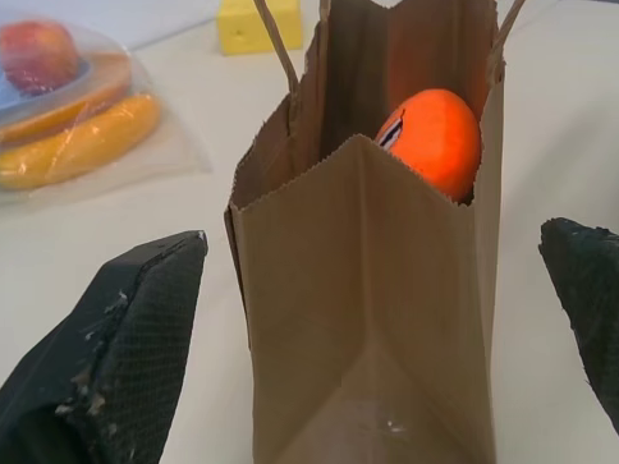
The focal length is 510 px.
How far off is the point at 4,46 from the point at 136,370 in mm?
579

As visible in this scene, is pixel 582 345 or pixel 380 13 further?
pixel 380 13

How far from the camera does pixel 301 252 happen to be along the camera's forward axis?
159mm

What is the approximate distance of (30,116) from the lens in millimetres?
430

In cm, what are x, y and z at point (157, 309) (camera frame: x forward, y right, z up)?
(7.8, -2.2, -1.1)

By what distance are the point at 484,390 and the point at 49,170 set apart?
385 millimetres

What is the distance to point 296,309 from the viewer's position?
17.4cm

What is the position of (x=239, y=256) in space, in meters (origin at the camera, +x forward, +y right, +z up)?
(0.145, -0.019, -0.007)

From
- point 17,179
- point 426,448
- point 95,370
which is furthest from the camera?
point 17,179

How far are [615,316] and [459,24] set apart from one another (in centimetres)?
18.9

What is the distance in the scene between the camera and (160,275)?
0.261 feet

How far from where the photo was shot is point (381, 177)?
0.519 ft

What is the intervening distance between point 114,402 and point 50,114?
43.2cm

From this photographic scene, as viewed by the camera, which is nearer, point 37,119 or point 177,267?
point 177,267

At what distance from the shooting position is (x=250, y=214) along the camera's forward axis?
5.38 inches

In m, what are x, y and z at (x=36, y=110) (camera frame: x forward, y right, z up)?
(0.436, -0.230, 0.103)

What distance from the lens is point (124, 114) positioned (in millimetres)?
462

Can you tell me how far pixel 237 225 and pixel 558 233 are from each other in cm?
8.0

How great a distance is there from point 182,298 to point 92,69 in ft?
1.625

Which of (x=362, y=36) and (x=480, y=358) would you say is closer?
(x=480, y=358)

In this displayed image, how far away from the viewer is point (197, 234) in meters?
0.102

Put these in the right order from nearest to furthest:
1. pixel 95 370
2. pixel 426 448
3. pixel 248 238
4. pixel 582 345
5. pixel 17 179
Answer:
pixel 95 370
pixel 582 345
pixel 248 238
pixel 426 448
pixel 17 179

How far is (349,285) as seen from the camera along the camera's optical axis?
19.0cm
